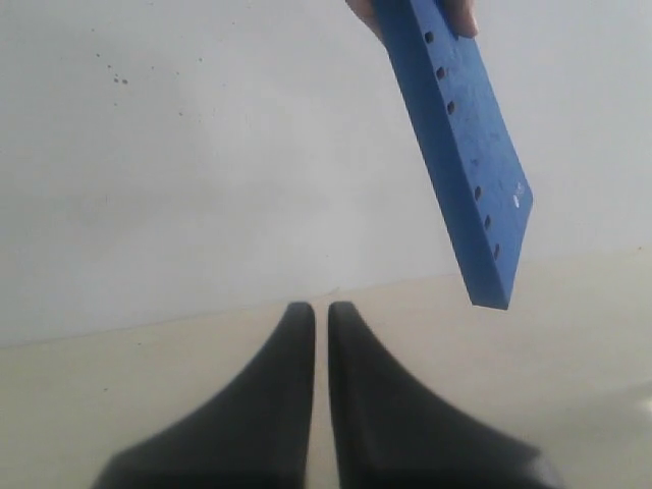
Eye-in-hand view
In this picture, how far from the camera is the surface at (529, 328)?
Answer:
70.4 cm.
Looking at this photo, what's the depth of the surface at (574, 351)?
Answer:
64.4 cm.
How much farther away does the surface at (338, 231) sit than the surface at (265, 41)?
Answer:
11.9 cm.
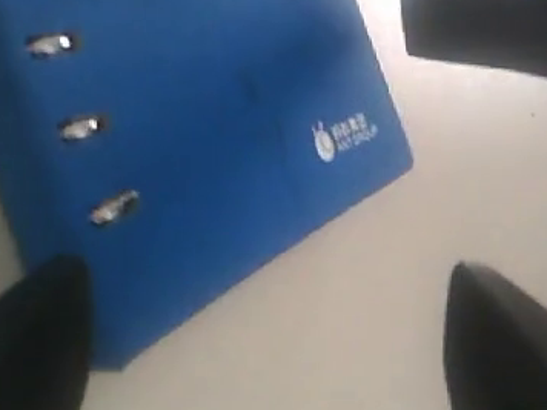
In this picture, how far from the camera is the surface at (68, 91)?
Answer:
16.7 cm.
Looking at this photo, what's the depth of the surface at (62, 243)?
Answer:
16.7 cm.
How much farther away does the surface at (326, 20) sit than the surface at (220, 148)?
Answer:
4.7 cm.
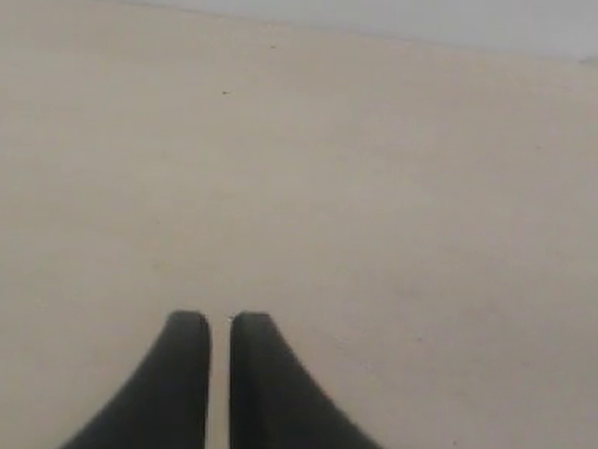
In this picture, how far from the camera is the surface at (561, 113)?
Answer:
62.0 cm.
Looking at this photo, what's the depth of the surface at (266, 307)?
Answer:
38.4 cm.
